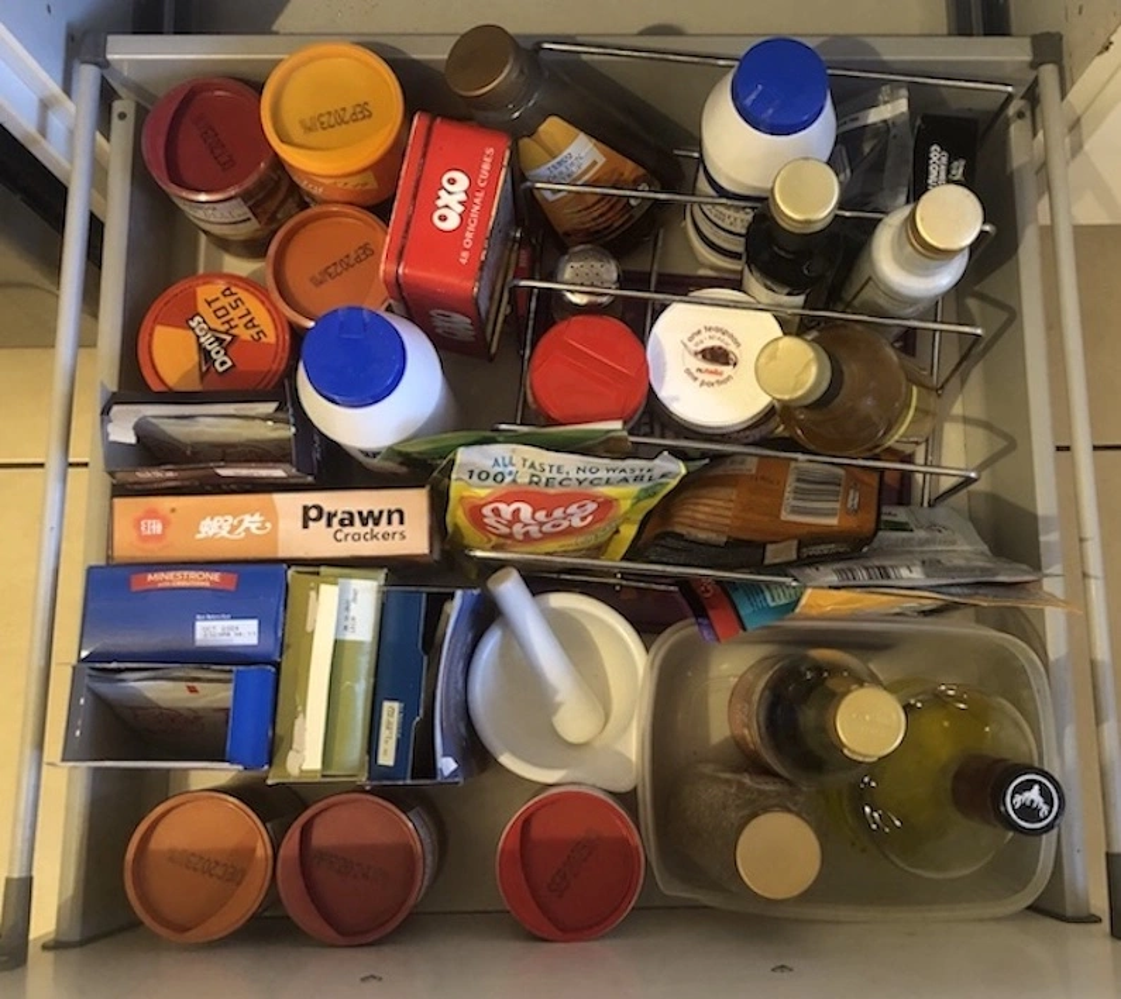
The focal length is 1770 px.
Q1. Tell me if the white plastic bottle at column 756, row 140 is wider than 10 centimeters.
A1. No.

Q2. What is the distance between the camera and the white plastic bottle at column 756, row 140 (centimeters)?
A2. Maybe 78.3 centimeters.

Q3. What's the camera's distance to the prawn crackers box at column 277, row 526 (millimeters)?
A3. Close to 806 millimeters.

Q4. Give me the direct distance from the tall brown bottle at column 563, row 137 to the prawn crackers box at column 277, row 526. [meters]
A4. 0.225 meters

